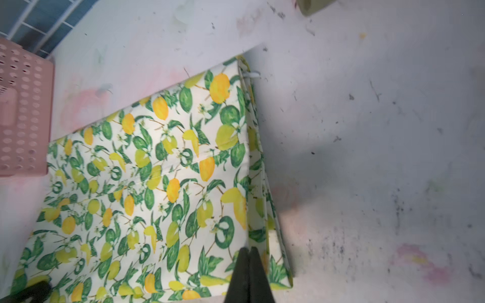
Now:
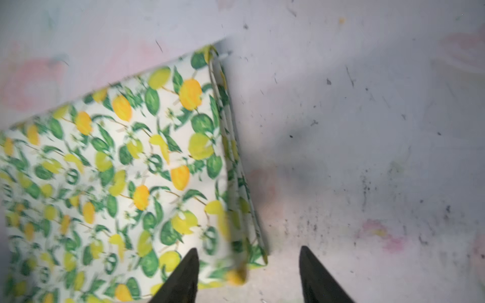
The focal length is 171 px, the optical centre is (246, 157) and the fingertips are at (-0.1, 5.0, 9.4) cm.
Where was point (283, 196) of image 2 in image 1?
[306, 214]
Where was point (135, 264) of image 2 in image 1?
[164, 254]
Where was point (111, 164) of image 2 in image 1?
[148, 160]
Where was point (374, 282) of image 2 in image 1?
out of view
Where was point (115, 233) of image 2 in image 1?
[150, 224]
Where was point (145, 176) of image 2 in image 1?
[177, 170]
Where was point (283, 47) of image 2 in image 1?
[302, 65]
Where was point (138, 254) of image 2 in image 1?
[167, 245]
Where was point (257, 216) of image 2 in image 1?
[279, 233]
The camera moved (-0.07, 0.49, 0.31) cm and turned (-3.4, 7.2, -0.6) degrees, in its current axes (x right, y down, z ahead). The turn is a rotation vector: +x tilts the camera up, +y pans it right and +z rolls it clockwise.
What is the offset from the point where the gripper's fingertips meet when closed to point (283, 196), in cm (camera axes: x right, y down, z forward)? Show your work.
In image 1: (306, 214)
Lens distortion: small
Without the rotation = (306, 214) rotated by (3.4, -7.2, 0.6) degrees = (281, 202)
Shift in y = 202 - 196 = 6 px, too small to triangulate
Depth by eye ~ 14.5 cm
Right of the camera ~ 3.1 cm
Down from the camera ~ 3.0 cm
From the fingertips = (right, down, depth) - fingertips = (3.1, 3.0, 14.5) - (-0.1, 5.0, 9.4) = (3.2, -2.0, 5.1) cm
Would closing now pinch that exact spot? no
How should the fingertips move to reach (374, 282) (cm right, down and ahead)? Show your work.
In image 1: out of view, so can't triangulate
Depth by eye ~ 12.3 cm
Right of the camera ~ 9.2 cm
Down from the camera ~ 8.4 cm
From the fingertips = (right, down, depth) - fingertips = (9.2, 8.4, 12.3) - (-0.1, 5.0, 9.4) = (9.3, 3.4, 2.9) cm
Would closing now pinch that exact spot? no
